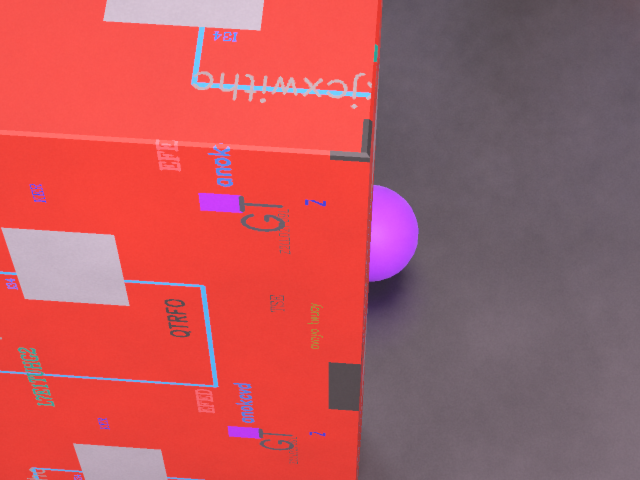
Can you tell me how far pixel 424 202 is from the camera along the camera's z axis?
2.288 feet

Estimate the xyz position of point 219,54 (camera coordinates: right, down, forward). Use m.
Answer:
(-0.024, -0.044, 0.382)

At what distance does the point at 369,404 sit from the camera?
0.649 metres

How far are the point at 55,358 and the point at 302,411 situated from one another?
76mm

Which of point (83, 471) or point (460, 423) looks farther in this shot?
point (460, 423)

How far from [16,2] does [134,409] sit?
155 mm

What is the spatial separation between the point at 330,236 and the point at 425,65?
0.347 metres

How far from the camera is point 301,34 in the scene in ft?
1.263

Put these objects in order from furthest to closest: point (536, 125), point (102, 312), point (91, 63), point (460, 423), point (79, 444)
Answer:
point (536, 125), point (460, 423), point (79, 444), point (102, 312), point (91, 63)

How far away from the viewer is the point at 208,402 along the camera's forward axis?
490 millimetres

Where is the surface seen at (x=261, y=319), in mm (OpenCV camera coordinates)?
(-16, 22, 440)

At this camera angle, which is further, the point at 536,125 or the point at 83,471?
the point at 536,125

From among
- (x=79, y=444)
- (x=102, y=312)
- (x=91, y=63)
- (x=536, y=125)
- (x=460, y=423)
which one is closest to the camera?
(x=91, y=63)

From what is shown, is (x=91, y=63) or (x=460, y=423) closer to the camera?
(x=91, y=63)

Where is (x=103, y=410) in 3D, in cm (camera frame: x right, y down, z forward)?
(-6.7, 5.3, 50.1)

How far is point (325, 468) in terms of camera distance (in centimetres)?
52.7

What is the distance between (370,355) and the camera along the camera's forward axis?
0.660 meters

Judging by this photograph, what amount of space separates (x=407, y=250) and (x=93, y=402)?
19.6 centimetres

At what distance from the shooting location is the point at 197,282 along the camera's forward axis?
1.395 ft

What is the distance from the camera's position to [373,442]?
0.641 m

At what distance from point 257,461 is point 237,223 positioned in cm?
15.0

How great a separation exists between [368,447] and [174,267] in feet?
0.787

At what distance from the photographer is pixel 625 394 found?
0.651 m
